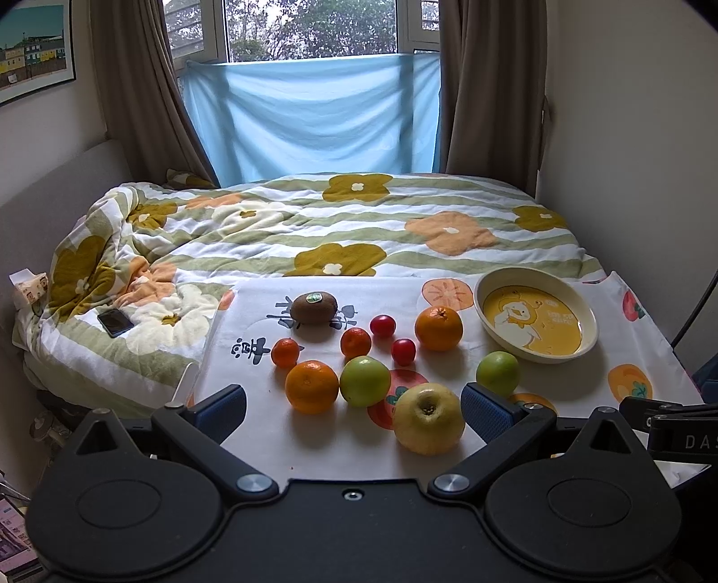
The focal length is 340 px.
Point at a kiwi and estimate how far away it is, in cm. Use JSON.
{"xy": [313, 307], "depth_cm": 45.2}
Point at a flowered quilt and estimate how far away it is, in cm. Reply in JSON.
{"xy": [359, 224], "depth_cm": 106.7}
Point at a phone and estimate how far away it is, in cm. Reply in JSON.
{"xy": [116, 322], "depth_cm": 76.7}
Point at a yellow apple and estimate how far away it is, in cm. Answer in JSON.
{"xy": [429, 418], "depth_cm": 29.1}
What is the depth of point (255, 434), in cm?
34.1
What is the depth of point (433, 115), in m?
1.486
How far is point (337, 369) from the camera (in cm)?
40.9
